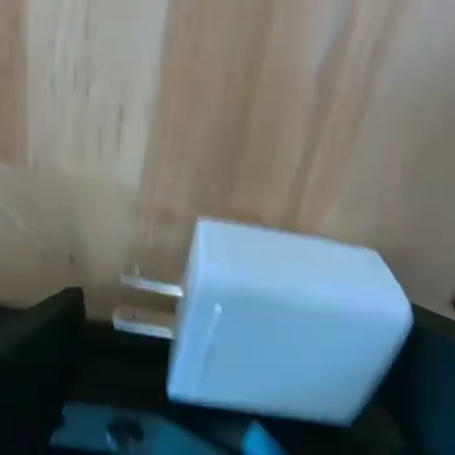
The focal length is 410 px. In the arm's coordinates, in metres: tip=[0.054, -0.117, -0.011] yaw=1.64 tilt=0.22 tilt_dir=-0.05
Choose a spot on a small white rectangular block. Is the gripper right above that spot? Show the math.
Small white rectangular block: pixel (296, 311)
Going straight down, the gripper lands at: (221, 302)
Offset right in the image ~ 0.012 m
Offset up in the image ~ 0.020 m, ignoring height (the point only appears below the landing spot because of the viewpoint)
Image right, in the arm's axes = (cos(yaw), sin(yaw)) = (cos(1.64), sin(1.64)) = (-0.069, 0.998)
Image up, in the arm's axes = (-sin(yaw), cos(yaw)) = (-0.998, -0.069)
Move = offset right * image right + offset up * image up = 0.012 * (-0.069, 0.998) + 0.020 * (-0.998, -0.069) = (-0.021, 0.011) m
New position = tip + move = (0.054, -0.117) + (-0.021, 0.011) = (0.033, -0.106) m
Length of the move = sqrt((-0.021)**2 + 0.011**2) = 0.024 m
Lined up (within 0.02 m)? 0.024 >= 0.02, so no
